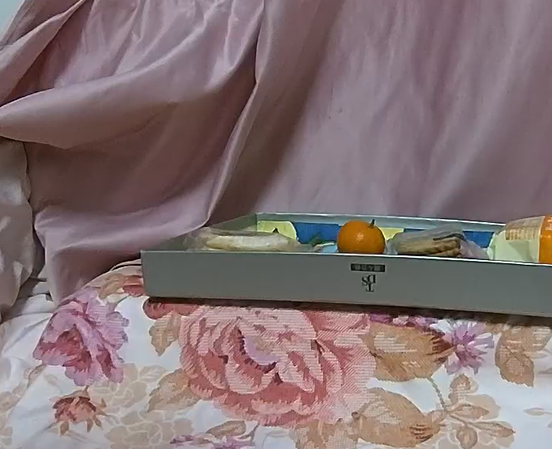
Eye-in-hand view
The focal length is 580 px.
**Question:** How much distance lies between the point at x=80, y=118 and the floral bedspread at pixel x=382, y=433, point to point? [inches] Roughly is fine. Digits only.
**Answer:** 15

**Question:** What's the range from the camera to the shallow grey box at pixel x=375, y=280? [inches] Roughly is fine. Digits only.
**Answer:** 15

**Question:** Determine the distance from the pink satin sheet at pixel x=461, y=22 to the shallow grey box at pixel x=375, y=280. [inches] Roughly is fine. Digits only.
**Answer:** 15

**Question:** distance camera the floral bedspread at pixel x=382, y=433
[inches] Roughly is fine. Digits only.
**Answer:** 13

**Question:** the point at x=3, y=125 further from lens than the pink satin sheet at pixel x=461, y=22
(Y/N)
**Answer:** N

